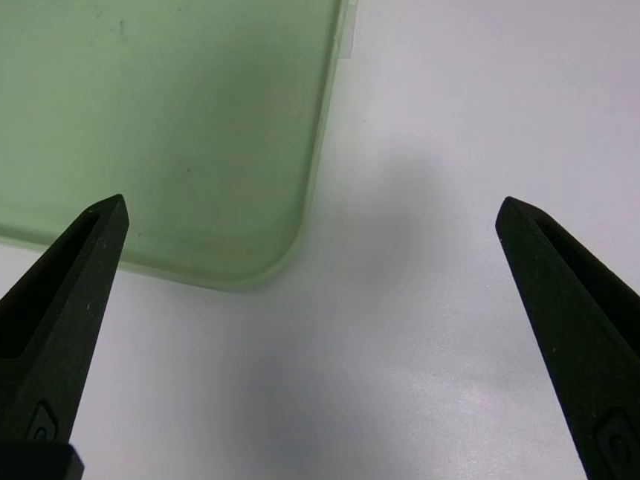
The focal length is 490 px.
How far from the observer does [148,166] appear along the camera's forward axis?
22.3cm

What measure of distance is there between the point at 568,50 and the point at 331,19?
10.5 centimetres

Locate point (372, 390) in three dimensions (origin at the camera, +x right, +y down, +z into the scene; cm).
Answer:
(2.2, 6.4, 21.1)

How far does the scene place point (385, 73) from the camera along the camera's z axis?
0.226m

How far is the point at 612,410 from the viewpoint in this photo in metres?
0.087

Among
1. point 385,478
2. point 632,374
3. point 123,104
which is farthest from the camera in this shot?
point 123,104

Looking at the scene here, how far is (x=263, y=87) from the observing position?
0.226 metres

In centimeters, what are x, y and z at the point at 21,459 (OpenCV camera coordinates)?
(-3.7, 2.8, 5.7)

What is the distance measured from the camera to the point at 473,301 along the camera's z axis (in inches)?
8.36

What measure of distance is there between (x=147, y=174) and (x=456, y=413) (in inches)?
6.81

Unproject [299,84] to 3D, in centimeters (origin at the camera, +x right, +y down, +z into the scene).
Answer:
(-1.0, -7.2, 22.5)

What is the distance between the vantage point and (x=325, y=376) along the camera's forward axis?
8.35 inches

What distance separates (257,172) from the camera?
0.725ft

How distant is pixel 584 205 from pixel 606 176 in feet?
0.050

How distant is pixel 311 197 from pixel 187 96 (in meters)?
0.078

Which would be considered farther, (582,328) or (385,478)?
(385,478)

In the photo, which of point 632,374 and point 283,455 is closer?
point 632,374

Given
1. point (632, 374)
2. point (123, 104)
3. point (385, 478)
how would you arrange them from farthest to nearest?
point (123, 104) > point (385, 478) > point (632, 374)

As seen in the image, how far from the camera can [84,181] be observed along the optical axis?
0.224m

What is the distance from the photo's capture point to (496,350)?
0.210 meters

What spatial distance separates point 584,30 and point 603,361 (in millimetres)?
188

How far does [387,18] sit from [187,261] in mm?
147
